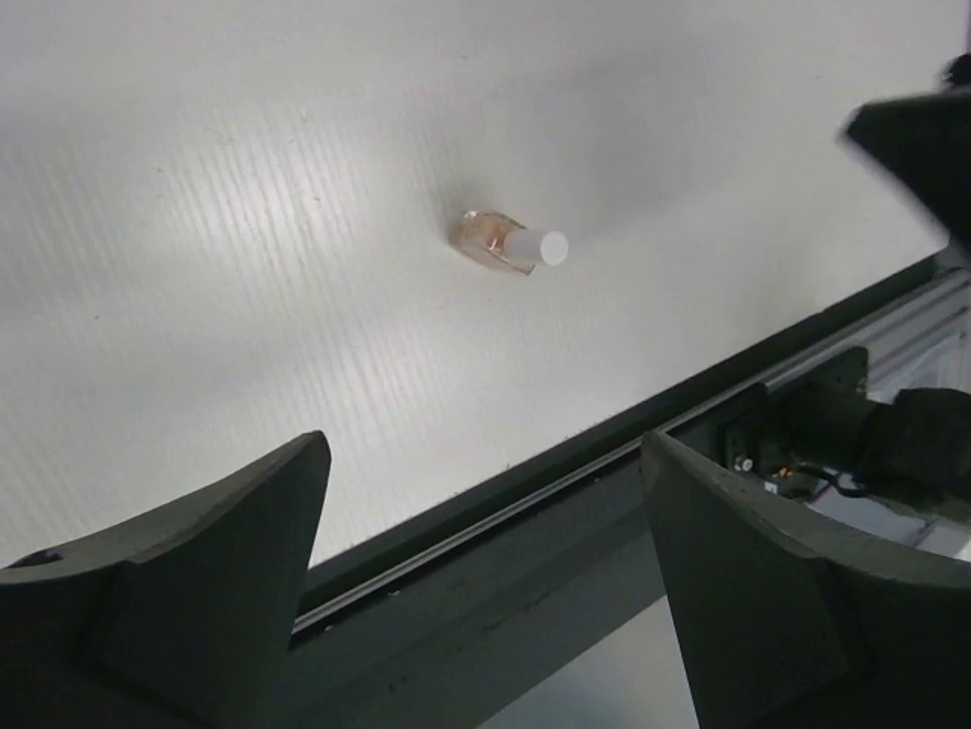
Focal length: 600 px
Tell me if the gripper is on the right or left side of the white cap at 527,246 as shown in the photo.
Left.
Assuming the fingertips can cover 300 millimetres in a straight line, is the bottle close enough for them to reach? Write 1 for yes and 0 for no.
1
